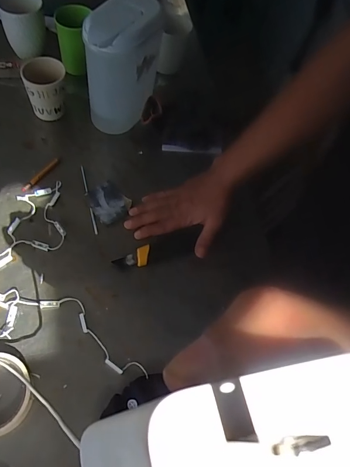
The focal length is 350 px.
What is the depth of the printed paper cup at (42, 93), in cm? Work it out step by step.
Endpoints: (43, 56), (43, 121)
Physical span ≈ 11.5 cm
Apparent span = 121 - 56 = 65 px
Distance from the camera = focal length * physical span / apparent span = 350 * 11.5 / 65 = 61.9 cm
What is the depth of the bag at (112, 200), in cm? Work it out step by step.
Endpoints: (100, 185), (119, 219)
Physical span ≈ 6.5 cm
Apparent span = sqrt((119 - 100)^2 + (219 - 185)^2) = 39 px
Distance from the camera = focal length * physical span / apparent span = 350 * 6.5 / 39 = 58.3 cm
